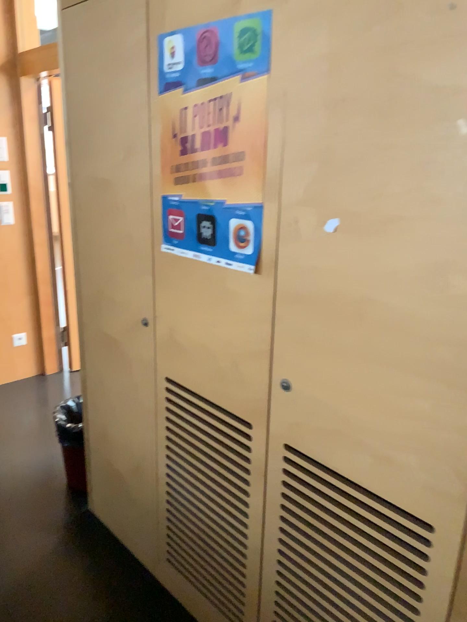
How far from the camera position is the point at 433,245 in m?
0.95

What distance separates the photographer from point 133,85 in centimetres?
156

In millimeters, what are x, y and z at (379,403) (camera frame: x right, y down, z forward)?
(312, 211, 1099)

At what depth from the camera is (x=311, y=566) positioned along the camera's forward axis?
136 cm

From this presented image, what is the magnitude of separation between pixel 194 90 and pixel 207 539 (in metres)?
1.39

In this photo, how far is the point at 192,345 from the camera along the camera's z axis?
1.58m

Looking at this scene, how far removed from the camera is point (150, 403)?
1.82 m

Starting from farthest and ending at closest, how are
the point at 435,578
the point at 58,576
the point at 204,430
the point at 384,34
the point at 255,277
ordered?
the point at 58,576
the point at 204,430
the point at 255,277
the point at 435,578
the point at 384,34

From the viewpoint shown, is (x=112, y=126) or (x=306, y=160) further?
(x=112, y=126)

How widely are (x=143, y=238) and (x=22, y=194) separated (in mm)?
2184

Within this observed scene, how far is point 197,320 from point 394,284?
670 mm

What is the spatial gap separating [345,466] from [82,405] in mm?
1396

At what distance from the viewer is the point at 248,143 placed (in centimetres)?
125

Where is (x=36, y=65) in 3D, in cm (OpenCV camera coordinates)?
(-119, -145, 314)

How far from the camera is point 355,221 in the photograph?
107 centimetres

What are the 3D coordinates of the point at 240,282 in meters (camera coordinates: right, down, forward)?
(0.02, -0.06, 1.36)

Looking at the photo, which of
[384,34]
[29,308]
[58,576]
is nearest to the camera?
[384,34]

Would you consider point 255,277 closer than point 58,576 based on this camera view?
Yes

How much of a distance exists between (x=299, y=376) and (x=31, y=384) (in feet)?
9.44

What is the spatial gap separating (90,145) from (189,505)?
1293mm

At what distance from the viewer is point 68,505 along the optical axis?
2387mm

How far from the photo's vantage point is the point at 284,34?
3.67ft

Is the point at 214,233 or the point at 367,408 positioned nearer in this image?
the point at 367,408
